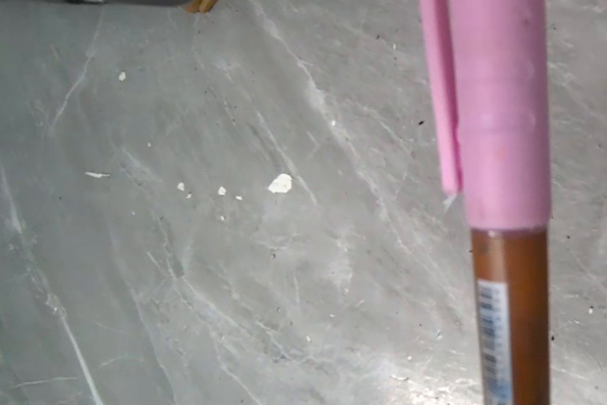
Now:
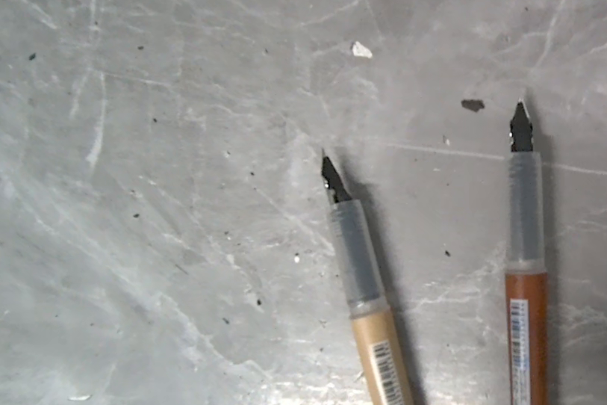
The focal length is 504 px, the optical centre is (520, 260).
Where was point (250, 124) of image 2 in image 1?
[573, 198]
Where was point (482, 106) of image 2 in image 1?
out of view
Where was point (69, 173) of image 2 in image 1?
[428, 210]
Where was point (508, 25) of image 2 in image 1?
out of view
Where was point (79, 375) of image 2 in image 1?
[401, 360]
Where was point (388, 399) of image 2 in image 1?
out of view
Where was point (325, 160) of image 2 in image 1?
out of view
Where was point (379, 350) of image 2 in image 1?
out of view
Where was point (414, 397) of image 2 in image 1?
out of view
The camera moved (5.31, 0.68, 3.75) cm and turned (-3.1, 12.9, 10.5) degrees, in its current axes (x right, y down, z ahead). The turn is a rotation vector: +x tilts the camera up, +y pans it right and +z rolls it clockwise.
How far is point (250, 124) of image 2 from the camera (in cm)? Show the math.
Match in image 1: (573, 198)
Lens distortion: small, but non-square pixels can throw off triangulation
Depth by eye: about 14.9 cm
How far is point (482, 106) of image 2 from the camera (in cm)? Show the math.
Match in image 1: out of view, so can't triangulate
Depth by eye: about 14.3 cm
